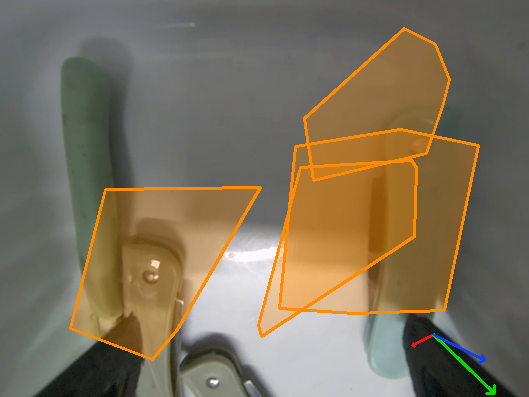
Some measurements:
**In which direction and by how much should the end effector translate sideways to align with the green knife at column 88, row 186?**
6.5 centimetres to the left

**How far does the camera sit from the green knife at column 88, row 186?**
9.6 centimetres

